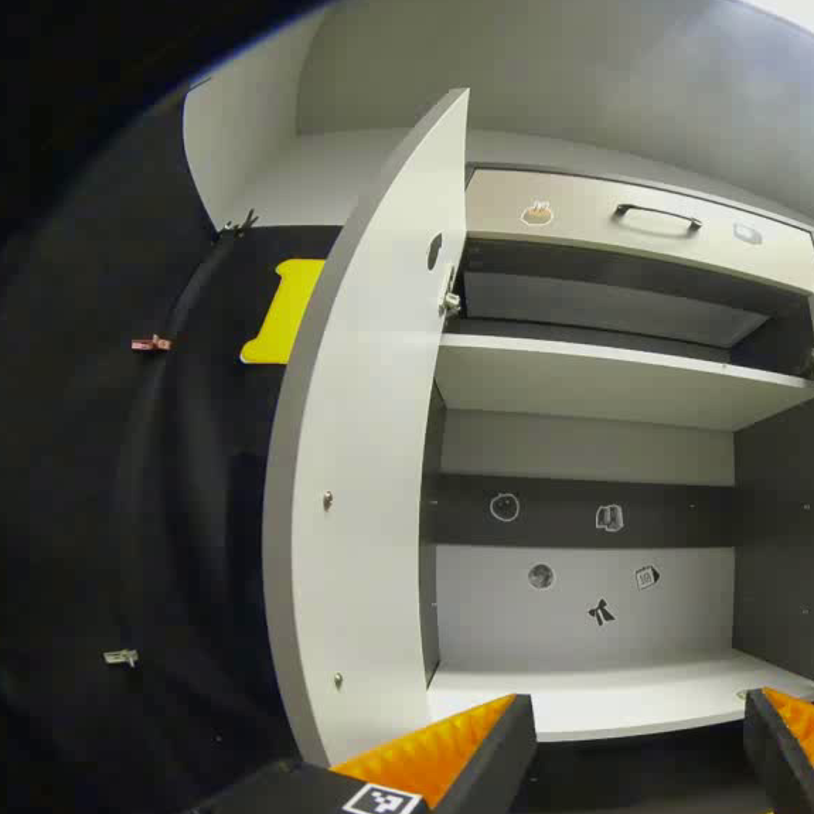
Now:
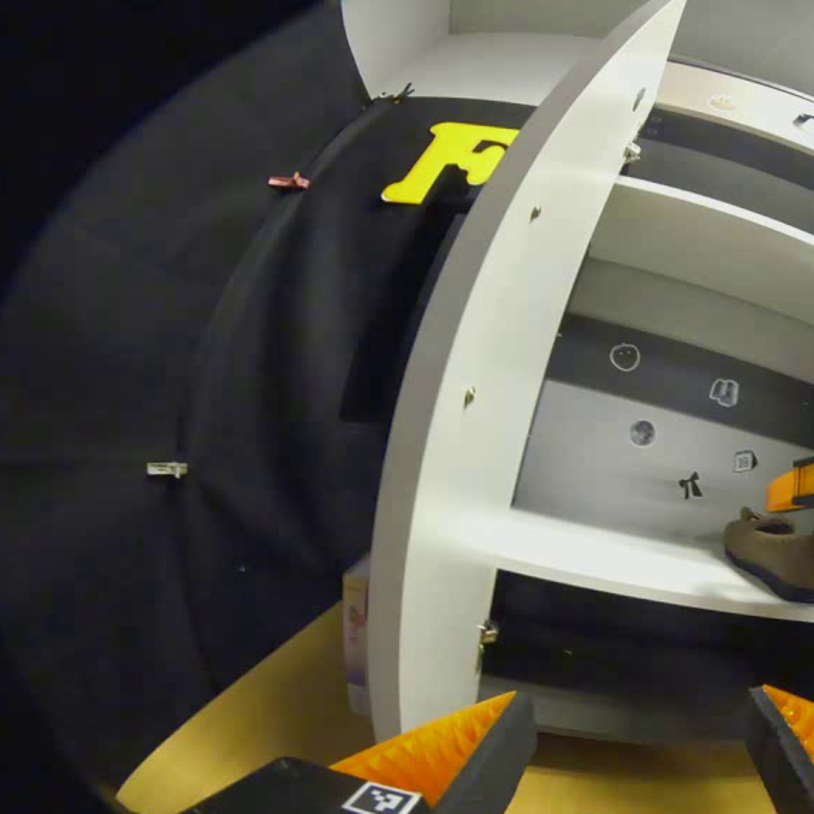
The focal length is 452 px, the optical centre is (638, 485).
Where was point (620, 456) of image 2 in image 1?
[526, 603]
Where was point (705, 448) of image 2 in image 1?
[605, 575]
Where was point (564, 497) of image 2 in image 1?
[484, 654]
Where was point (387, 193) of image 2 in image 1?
[245, 352]
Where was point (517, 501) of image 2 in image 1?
[440, 667]
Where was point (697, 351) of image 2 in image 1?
[570, 482]
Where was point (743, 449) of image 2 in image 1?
[642, 566]
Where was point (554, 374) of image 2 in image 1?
[439, 537]
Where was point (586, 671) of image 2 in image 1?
[560, 803]
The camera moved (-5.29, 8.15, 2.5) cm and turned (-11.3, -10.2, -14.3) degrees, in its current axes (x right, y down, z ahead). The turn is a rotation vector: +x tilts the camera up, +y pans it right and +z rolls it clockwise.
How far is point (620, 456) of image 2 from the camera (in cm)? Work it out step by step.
Same point in image 1: (526, 603)
Lens distortion: too large to triangulate
Depth by eye ≈ 68.2 cm
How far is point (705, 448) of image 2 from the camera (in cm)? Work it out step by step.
Same point in image 1: (605, 575)
Lens distortion: too large to triangulate
Depth by eye ≈ 69.9 cm
